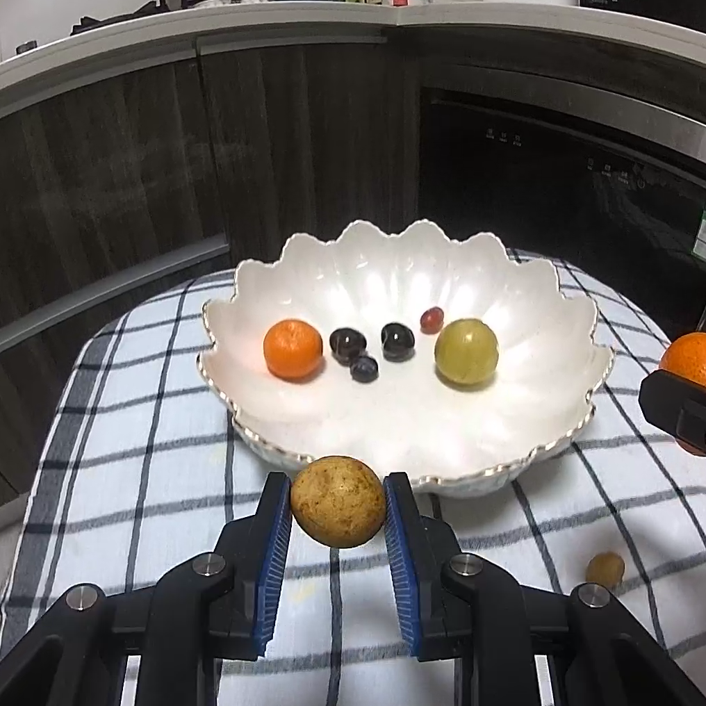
| the green fruit seen at column 467, row 350 est. width | 5 centimeters |
| lens-to-round speckled brown fruit seen at column 337, row 499 distance | 11 centimeters |
| the white scalloped bowl seen at column 542, row 292 distance from lens | 32 centimeters |
| farther from lens, the checked cloth seen at column 147, row 446 or the dishwasher seen at column 584, row 181 | the dishwasher |
| camera-to-green fruit seen at column 467, row 350 distance | 29 centimeters |
